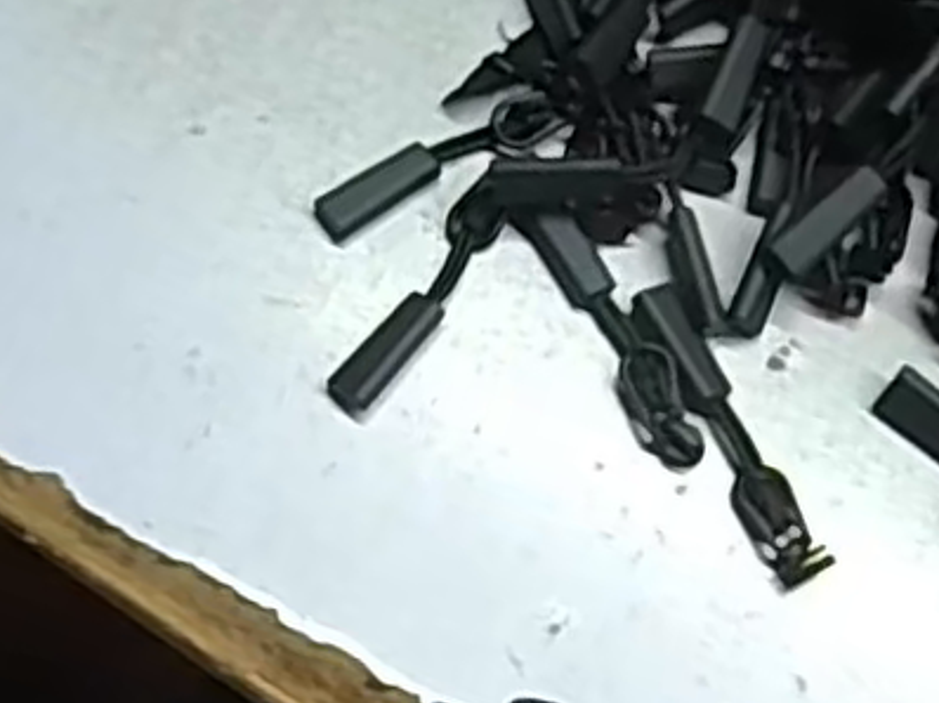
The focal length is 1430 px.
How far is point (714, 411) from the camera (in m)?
0.253
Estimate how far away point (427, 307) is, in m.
0.260
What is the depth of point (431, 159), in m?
0.269
